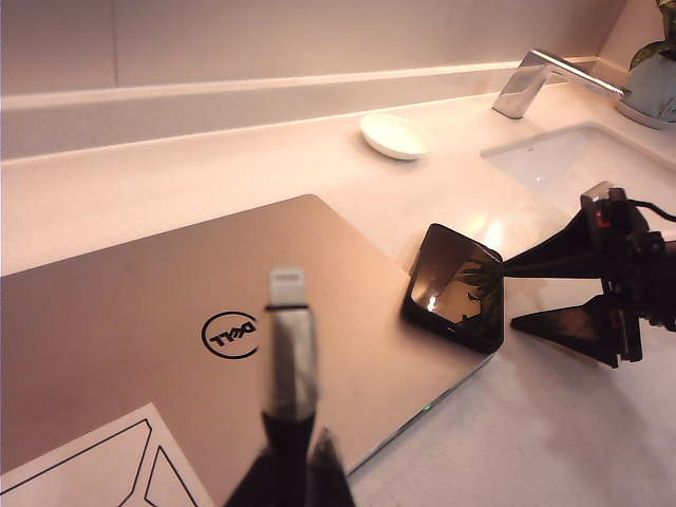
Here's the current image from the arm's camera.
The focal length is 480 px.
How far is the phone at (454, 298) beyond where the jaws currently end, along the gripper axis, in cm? 25.9 cm.
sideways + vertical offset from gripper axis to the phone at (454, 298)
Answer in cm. Right by 9.4 cm and down by 14.0 cm.
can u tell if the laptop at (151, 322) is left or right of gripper Left.
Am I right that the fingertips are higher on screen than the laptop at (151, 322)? No.
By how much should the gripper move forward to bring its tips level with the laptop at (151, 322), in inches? 7.2 in.
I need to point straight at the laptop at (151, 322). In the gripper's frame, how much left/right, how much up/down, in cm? Left by 11.8 cm and down by 10.8 cm.
